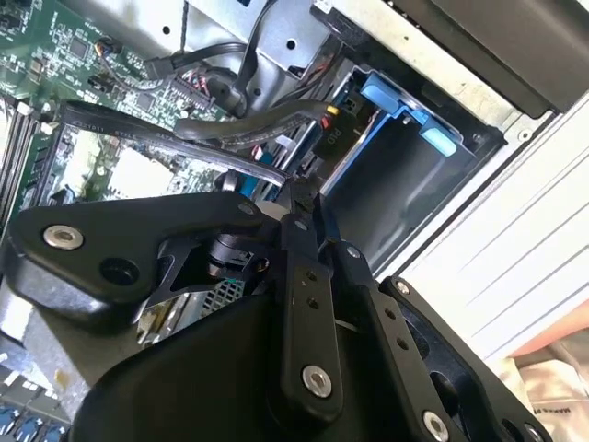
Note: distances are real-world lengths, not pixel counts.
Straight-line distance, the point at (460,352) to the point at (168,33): 0.291 metres.
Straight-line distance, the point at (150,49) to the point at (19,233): 0.265 metres.
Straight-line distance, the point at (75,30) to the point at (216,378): 0.306 metres.
